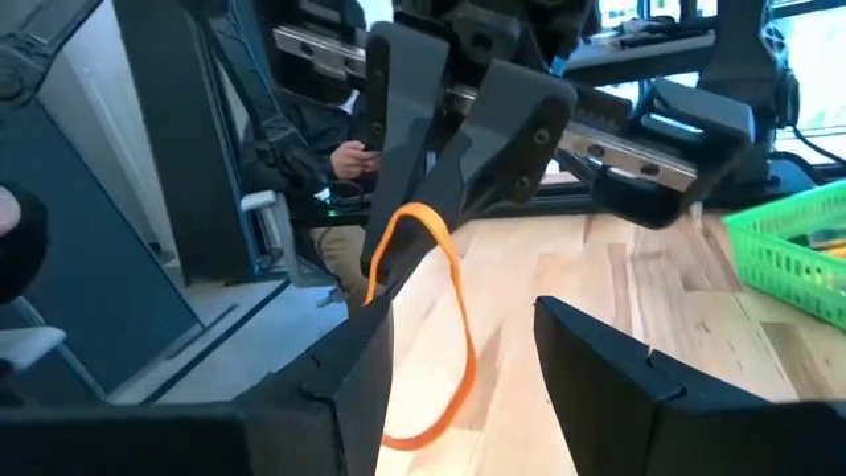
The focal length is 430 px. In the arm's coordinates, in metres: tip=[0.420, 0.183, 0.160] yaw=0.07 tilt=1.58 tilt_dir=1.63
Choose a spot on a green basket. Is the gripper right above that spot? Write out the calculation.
Green basket: at (783, 269)
Where the gripper would land: below the picture
Gap right in the picture ≈ 0.233 m
Gap up in the picture ≈ 0.195 m
Picture right, in the arm's axes = (cos(yaw), sin(yaw)) = (cos(0.07), sin(0.07)) = (0.998, 0.070)
Picture up, in the arm's axes = (-sin(yaw), cos(yaw)) = (-0.070, 0.998)
Move = gap right · picture right + gap up · picture up = 0.233 · (0.998, 0.070) + 0.195 · (-0.070, 0.998) = (0.219, 0.211) m
Goal = tip + move = (0.420, 0.183) + (0.219, 0.211) = (0.639, 0.394) m
Length of the move = √(0.219² + 0.211²) = 0.304 m
Lined up (within 0.02 m)? 0.304 ≥ 0.02, so no
